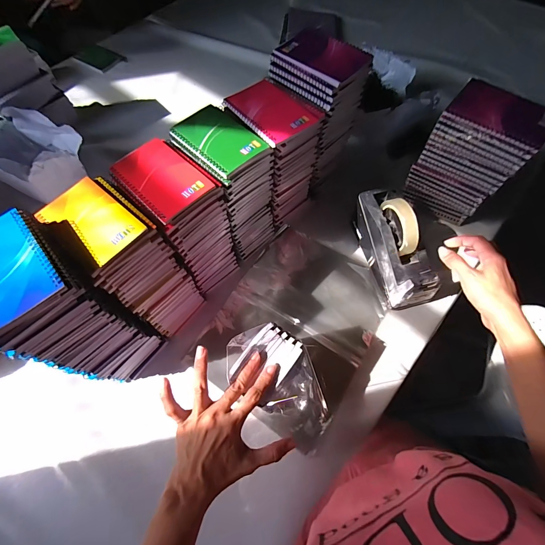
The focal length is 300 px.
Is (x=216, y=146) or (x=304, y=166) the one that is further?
(x=304, y=166)

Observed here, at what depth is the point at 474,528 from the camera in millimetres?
191

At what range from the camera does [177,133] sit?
0.423 m

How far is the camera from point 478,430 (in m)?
0.866

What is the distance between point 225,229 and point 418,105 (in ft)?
1.661

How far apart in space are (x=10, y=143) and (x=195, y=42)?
0.583 meters

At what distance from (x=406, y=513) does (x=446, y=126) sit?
0.480 m

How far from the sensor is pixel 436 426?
3.150ft

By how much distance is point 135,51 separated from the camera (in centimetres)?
88.1

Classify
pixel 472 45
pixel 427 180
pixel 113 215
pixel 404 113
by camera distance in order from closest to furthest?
pixel 113 215
pixel 427 180
pixel 404 113
pixel 472 45

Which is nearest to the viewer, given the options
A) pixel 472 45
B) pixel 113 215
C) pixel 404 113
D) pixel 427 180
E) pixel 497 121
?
pixel 113 215

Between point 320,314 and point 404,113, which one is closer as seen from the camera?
point 320,314

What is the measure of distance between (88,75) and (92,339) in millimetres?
842

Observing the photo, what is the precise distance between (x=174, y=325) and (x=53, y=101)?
24.76 inches

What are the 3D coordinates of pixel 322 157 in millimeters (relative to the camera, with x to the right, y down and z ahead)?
(93, -216, 555)

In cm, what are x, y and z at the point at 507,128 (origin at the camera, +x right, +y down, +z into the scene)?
(31.9, -19.6, 40.1)

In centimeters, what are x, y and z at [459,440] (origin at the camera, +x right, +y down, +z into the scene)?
(58.1, 52.2, 91.8)

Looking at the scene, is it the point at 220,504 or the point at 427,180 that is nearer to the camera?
the point at 220,504

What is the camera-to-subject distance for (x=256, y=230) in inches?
21.63

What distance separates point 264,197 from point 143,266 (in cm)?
22.6

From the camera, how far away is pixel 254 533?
1.338ft

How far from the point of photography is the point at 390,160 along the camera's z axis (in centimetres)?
69.5

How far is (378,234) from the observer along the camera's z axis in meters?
0.506
